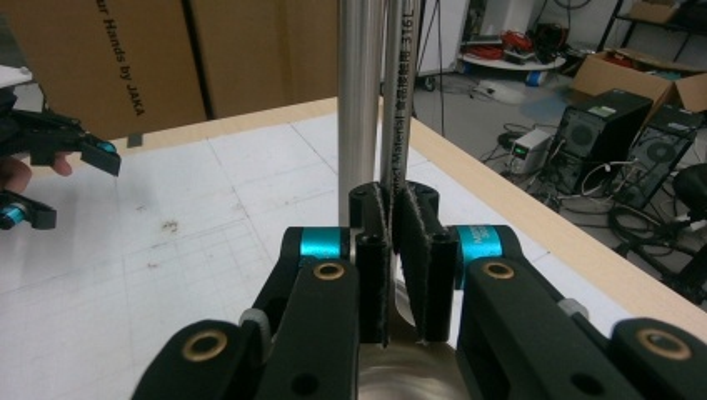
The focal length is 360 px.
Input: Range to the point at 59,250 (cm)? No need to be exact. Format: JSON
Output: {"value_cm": 35}
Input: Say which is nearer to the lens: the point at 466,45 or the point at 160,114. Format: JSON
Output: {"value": "point at 160,114"}
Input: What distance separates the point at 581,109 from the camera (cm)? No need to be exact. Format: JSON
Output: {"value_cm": 140}
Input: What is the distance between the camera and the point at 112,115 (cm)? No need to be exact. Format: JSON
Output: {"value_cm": 172}
